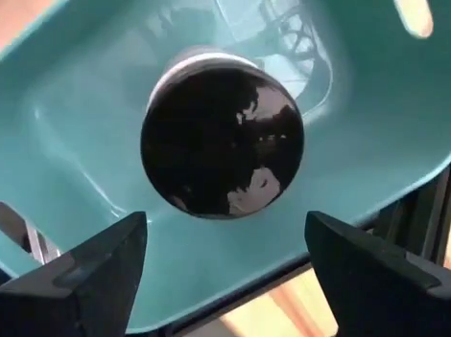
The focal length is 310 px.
**Question:** Sideways, where's the teal bin located at [69, 113] compared to the fingertips, in inches?
**Answer:** 3.6 inches left

**Question:** Compute the up-down displacement of the teal bin located at [69, 113] from the gripper's pointing axis in the gripper frame. Measure in inches.
**Answer:** 0.9 inches up

**Question:** How much does the wrist need to advance for the fingertips to be even with the teal bin located at [69, 113], in inches?
**Answer:** 3.7 inches

